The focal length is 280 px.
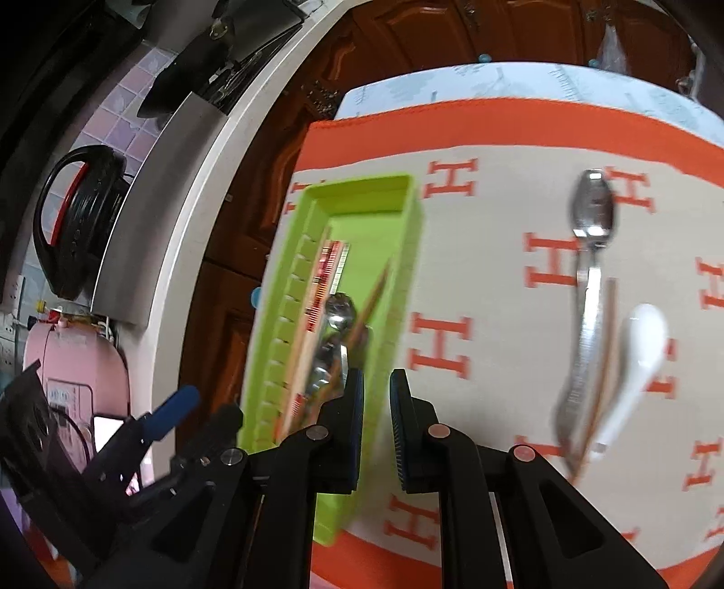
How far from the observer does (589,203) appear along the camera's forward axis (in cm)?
14.9

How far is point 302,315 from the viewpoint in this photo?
25.9 cm

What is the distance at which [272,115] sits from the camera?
1.187 ft

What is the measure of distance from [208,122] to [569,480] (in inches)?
23.55

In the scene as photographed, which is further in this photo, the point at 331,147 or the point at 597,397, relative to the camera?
the point at 331,147

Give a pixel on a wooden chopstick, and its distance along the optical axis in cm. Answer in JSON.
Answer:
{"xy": [610, 312], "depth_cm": 14.6}

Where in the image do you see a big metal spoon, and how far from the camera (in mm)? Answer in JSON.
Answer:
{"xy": [593, 212], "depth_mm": 149}

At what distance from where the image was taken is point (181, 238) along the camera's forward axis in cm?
26.8

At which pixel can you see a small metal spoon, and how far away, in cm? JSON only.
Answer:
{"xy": [338, 312], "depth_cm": 22.2}

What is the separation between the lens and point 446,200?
22.5 cm

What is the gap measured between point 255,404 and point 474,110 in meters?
0.374

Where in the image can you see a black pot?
(78, 226)

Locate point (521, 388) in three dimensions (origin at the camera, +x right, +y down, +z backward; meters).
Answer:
(0.101, 0.054, -0.168)

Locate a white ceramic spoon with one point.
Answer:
(642, 344)

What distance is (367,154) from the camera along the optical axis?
0.280 m

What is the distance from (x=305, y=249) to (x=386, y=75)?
2.567 feet

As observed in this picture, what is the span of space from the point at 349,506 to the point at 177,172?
44.8 centimetres

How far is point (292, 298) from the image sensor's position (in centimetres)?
25.3

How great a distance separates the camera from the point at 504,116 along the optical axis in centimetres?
21.3

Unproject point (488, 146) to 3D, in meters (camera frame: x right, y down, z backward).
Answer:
(0.108, -0.158, -0.216)

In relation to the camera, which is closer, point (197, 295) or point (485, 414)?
point (485, 414)

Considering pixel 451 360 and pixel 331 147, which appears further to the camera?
pixel 331 147

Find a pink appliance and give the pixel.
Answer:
(76, 376)
